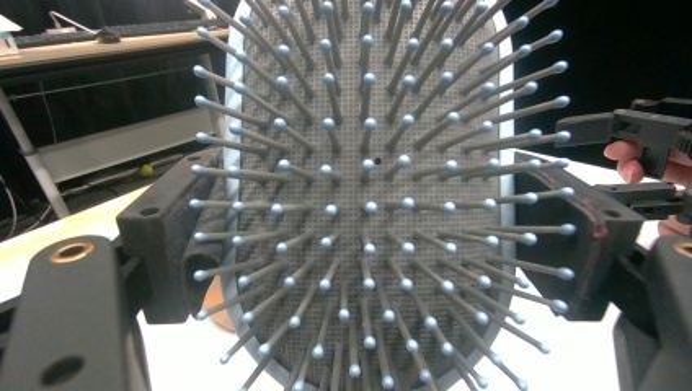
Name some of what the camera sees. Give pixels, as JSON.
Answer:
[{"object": "hairbrush", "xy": [368, 196]}]

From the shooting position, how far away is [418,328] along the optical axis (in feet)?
0.320

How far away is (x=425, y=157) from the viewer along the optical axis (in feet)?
0.346
